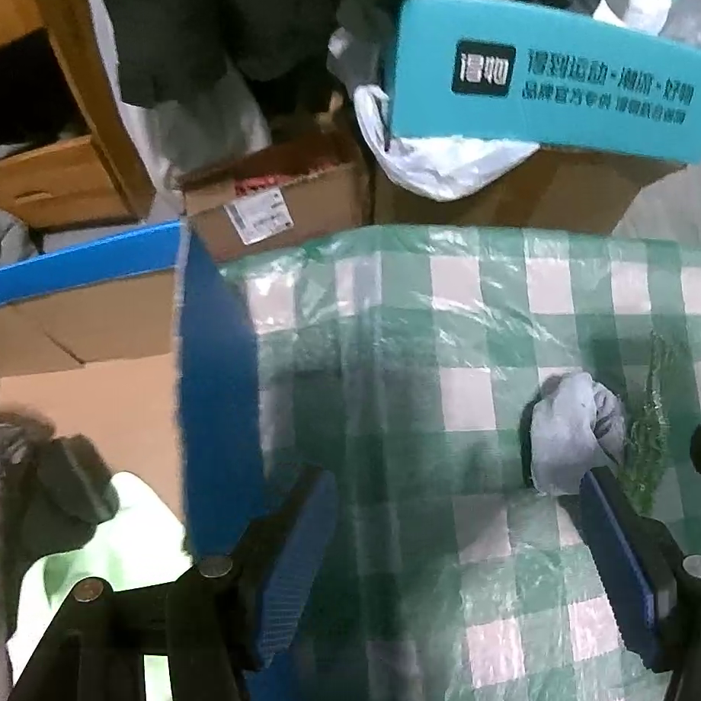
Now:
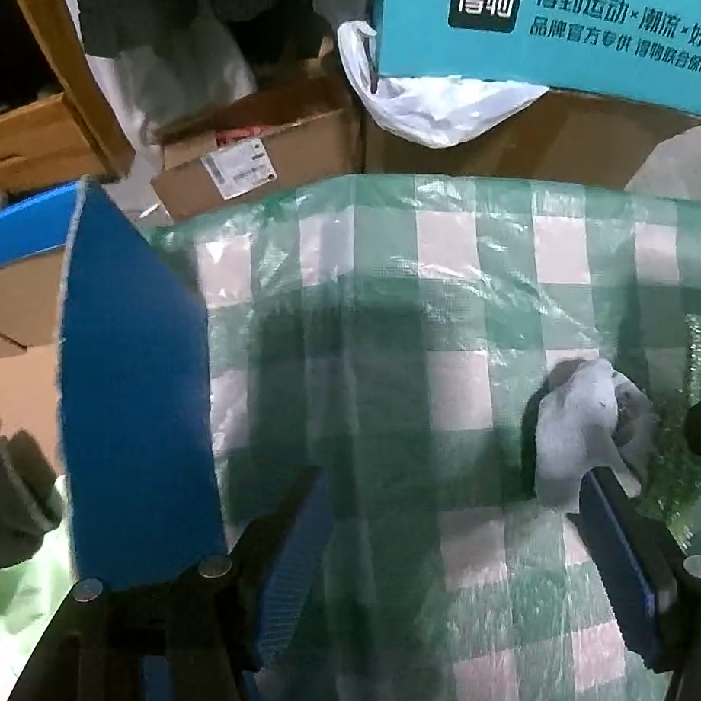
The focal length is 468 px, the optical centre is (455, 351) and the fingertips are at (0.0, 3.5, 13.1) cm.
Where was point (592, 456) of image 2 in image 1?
[578, 448]
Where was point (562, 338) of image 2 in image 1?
[552, 357]
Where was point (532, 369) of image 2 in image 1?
[526, 383]
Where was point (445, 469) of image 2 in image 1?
[457, 463]
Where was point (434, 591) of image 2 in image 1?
[450, 564]
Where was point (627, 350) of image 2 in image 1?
[607, 367]
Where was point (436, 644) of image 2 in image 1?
[452, 611]
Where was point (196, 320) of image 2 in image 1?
[249, 342]
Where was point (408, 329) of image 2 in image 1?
[425, 350]
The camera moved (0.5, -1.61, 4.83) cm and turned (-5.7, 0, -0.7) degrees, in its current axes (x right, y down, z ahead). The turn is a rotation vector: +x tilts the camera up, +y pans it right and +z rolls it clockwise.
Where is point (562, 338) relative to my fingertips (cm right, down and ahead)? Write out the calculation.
In image 1: (552, 357)
Lens distortion: small
Corrected for the turn = (552, 357) rotated by (5.7, 0, 0.7) degrees = (553, 312)
Parallax in y = 312 - 338 = -26 px
Pixels from centre = 312 - 351 = -39 px
Depth = (focal length * move down - pixels from centre * move ahead) / parallax = (468 * (-1.61) - (-39) * 4.83) / (-26) = (-753.48 - (-188.37)) / (-26) = -565.11 / (-26) = 21.7 cm
Right of the camera = (x - centre x) * depth / focal length = (562 - 455) * 21.7 / 468 = 5.0 cm
Down from the camera = (y - centre y) * depth / focal length = (338 - 351) * 21.7 / 468 = -0.6 cm
From the fingertips = (right, down, depth) - fingertips = (5.0, -0.6, 21.7) - (0.0, 3.5, 13.1) = (5.0, -4.1, 8.6) cm
Between the fingers? no
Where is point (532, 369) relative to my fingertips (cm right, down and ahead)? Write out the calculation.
In image 1: (526, 383)
Lens distortion: small
Corrected for the turn = (526, 383) rotated by (5.7, 0, 0.7) degrees = (526, 337)
Parallax in y = 337 - 369 = -32 px
Pixels from centre = 337 - 351 = -14 px
Depth = (focal length * move down - pixels from centre * move ahead) / parallax = (468 * (-1.61) - (-14) * 4.83) / (-32) = (-753.48 - (-67.62)) / (-32) = -685.86 / (-32) = 21.4 cm
Right of the camera = (x - centre x) * depth / focal length = (532 - 455) * 21.4 / 468 = 3.5 cm
Down from the camera = (y - centre y) * depth / focal length = (369 - 351) * 21.4 / 468 = 0.8 cm
From the fingertips = (right, down, depth) - fingertips = (3.5, 0.8, 21.4) - (0.0, 3.5, 13.1) = (3.5, -2.7, 8.3) cm
Between the fingers? no
